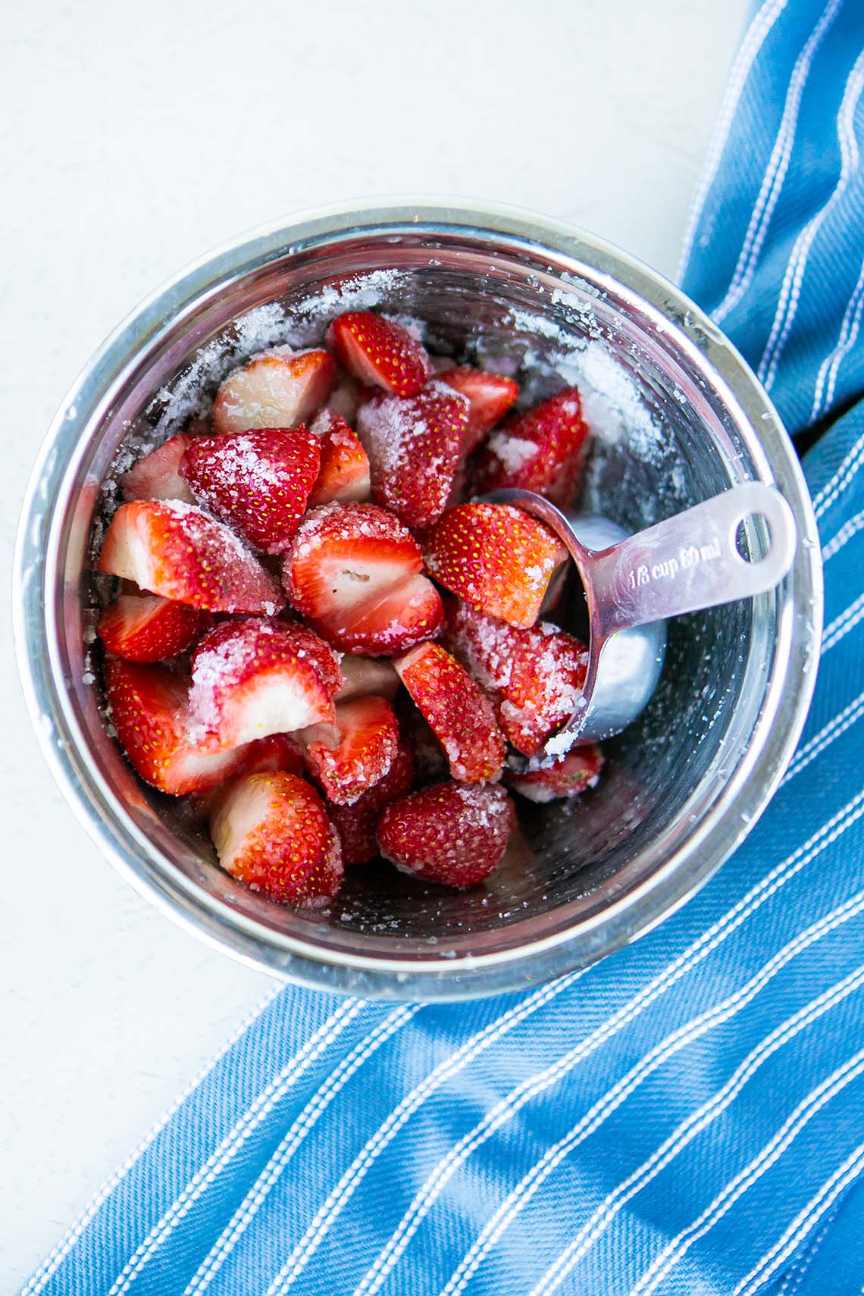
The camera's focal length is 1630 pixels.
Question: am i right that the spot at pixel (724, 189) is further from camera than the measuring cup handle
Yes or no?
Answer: Yes.

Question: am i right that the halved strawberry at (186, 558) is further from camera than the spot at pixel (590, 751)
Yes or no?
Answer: No.

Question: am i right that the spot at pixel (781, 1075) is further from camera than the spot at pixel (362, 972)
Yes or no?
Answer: Yes.

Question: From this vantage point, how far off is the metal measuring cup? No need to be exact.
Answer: 38 cm or so.

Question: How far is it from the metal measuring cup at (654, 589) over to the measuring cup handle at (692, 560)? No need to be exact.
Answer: Close to 2 cm.

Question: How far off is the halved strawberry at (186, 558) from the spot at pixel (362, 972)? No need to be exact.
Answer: Just about 10 cm.

